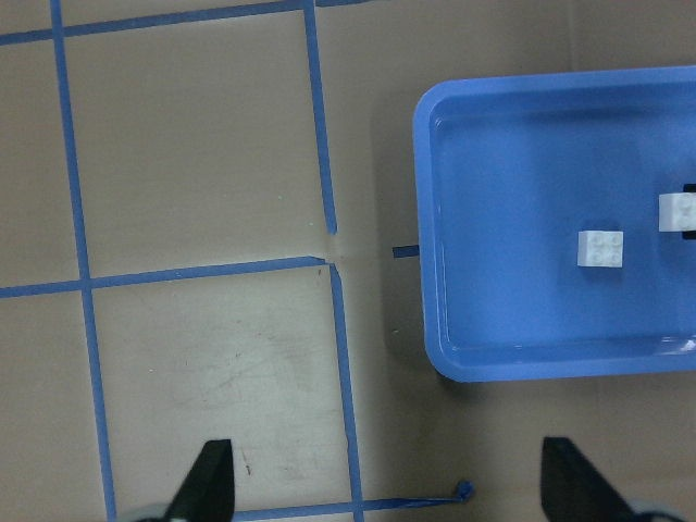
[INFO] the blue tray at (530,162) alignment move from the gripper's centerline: Right: 15.2 cm; up: 11.5 cm
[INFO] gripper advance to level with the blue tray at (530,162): 32.5 cm
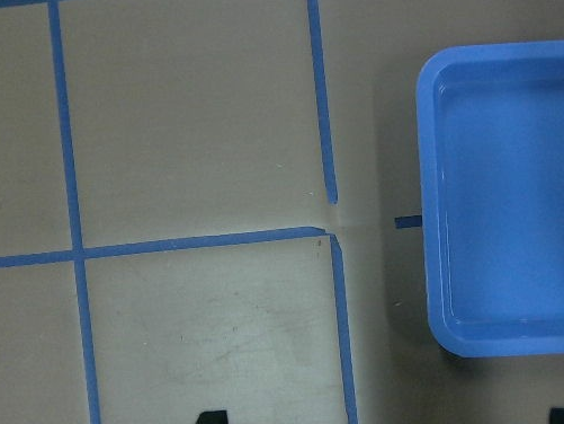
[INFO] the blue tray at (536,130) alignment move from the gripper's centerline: Right: 15.3 cm; up: 10.9 cm
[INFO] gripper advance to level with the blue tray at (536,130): 32.8 cm
